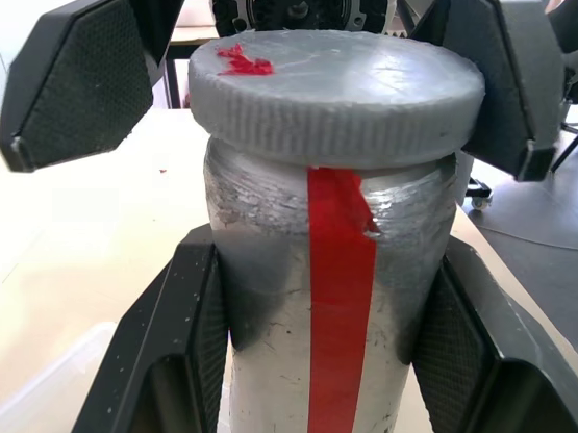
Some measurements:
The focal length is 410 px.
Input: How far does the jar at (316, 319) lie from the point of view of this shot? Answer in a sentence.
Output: The depth of the jar at (316, 319) is 6.8 cm.
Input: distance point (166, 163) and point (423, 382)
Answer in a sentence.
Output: The actual distance between point (166, 163) and point (423, 382) is close to 46.4 cm.
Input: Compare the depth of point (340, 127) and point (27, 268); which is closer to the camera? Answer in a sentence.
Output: Of point (340, 127) and point (27, 268), the one in front from the camera's view is point (340, 127).
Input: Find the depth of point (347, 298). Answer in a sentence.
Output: The depth of point (347, 298) is 6.5 cm.
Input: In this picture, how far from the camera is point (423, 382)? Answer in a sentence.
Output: From the viewpoint of this photo, point (423, 382) is 8.0 cm away.
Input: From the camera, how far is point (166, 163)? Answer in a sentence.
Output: By my estimate, point (166, 163) is 49.8 cm from the camera.
